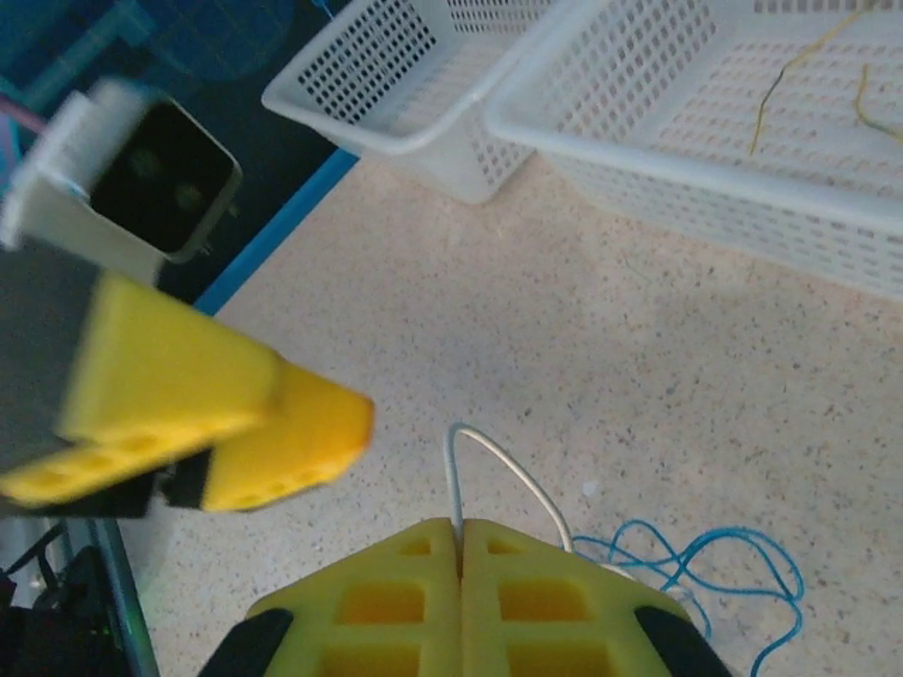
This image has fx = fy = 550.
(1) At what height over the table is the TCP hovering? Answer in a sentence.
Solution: The tips are 20.6 cm up.
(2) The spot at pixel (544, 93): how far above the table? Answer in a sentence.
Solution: Its height is 8.5 cm.
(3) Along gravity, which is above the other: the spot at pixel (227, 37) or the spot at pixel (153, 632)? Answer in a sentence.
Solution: It's the spot at pixel (227, 37).
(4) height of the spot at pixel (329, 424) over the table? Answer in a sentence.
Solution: It's 17.8 cm up.
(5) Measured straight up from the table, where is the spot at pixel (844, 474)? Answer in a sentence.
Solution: It's 0.0 cm up.
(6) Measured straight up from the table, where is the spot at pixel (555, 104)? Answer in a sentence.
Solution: It's 7.5 cm up.
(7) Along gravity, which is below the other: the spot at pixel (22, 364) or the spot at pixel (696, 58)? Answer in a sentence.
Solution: It's the spot at pixel (696, 58).
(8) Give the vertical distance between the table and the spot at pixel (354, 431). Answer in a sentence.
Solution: Its height is 17.4 cm.
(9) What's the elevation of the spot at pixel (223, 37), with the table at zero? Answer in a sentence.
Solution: It's 16.4 cm up.
